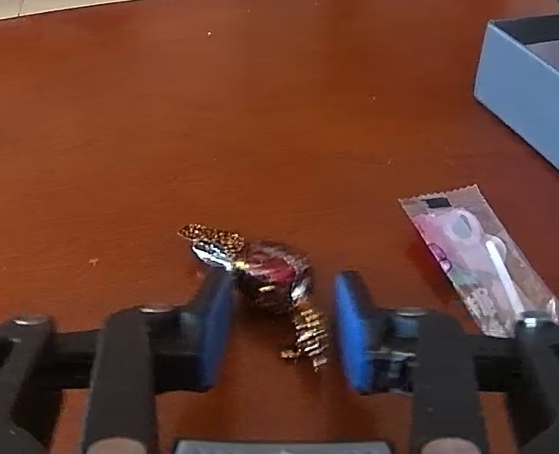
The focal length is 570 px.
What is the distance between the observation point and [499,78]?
0.250 metres

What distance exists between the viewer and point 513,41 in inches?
9.06

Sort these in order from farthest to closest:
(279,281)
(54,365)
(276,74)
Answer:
(276,74), (279,281), (54,365)

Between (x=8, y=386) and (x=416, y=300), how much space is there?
0.444ft

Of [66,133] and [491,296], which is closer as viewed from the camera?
[491,296]

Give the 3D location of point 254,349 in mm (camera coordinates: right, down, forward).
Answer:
(-8, 37, 167)

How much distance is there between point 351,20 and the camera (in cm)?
34.1

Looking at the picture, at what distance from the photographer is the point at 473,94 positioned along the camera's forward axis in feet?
0.916

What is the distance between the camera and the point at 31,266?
0.615 feet

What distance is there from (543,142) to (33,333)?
0.222m

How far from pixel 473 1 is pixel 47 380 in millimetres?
393

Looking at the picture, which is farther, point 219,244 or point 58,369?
point 219,244

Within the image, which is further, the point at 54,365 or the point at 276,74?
the point at 276,74

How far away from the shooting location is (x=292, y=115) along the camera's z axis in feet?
0.853

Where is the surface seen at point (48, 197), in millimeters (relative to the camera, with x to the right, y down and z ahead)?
(-93, -10, 214)

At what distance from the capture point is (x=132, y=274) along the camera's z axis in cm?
18.8

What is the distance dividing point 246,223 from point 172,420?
83mm

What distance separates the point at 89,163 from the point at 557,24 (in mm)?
244

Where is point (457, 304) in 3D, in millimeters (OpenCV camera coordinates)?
(59, 27, 181)

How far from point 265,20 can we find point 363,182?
0.538 feet

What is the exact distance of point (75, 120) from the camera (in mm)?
254

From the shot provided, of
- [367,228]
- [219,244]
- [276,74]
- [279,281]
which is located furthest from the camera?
[276,74]

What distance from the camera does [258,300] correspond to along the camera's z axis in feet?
0.556
